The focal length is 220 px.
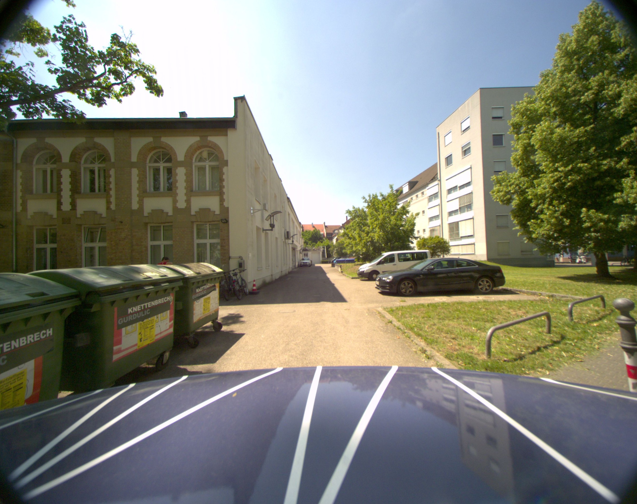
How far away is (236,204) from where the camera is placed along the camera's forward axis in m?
9.85

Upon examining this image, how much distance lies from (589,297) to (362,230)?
18.2 metres

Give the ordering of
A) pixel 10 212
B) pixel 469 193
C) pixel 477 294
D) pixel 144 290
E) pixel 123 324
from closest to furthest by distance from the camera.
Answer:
pixel 123 324 → pixel 144 290 → pixel 477 294 → pixel 10 212 → pixel 469 193

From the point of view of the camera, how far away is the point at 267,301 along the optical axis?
28.2 feet

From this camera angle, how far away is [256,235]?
1260 centimetres

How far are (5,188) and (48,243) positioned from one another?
10.0 feet

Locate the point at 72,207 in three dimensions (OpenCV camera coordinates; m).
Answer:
(-10.90, -2.07, 9.87)

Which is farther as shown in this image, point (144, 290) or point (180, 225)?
point (180, 225)

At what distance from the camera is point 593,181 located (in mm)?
10175

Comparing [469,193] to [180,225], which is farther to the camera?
[469,193]

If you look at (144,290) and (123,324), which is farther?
(144,290)

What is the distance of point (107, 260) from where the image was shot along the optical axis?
986cm

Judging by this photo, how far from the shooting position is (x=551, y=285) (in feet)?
33.1

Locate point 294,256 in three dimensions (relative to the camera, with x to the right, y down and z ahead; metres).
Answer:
(-4.15, 0.33, 36.66)

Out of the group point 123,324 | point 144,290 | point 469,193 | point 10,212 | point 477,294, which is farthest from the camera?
point 469,193

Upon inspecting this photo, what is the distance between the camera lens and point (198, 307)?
4012 millimetres

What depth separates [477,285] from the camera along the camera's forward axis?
7882mm

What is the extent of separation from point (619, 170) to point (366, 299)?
479 inches

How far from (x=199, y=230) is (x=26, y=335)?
31.9 feet

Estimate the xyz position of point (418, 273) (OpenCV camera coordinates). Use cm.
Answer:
(362, 68, 824)

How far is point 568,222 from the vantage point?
1022cm

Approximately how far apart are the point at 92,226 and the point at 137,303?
10.8m

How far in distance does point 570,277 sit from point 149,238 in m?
23.2
